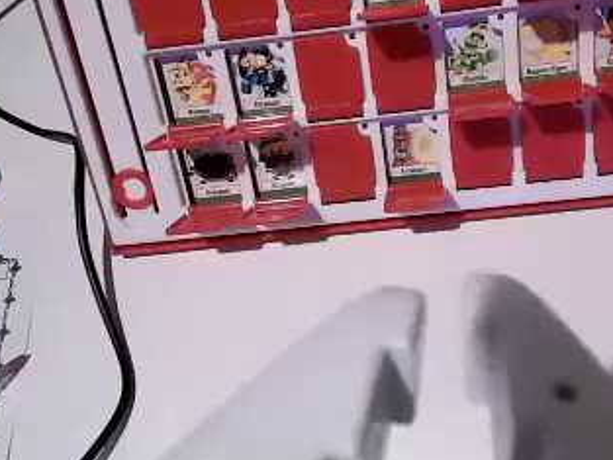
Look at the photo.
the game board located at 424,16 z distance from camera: 28 cm
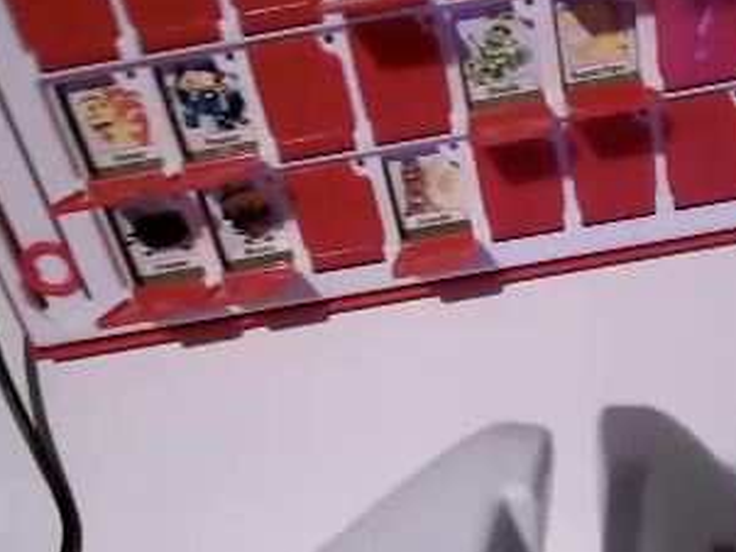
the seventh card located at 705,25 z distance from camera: 25 cm
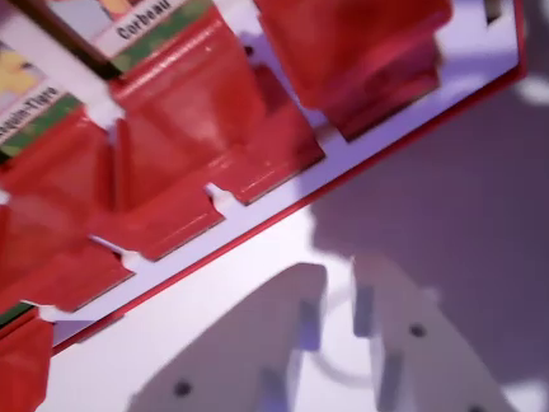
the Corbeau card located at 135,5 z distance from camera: 8 cm
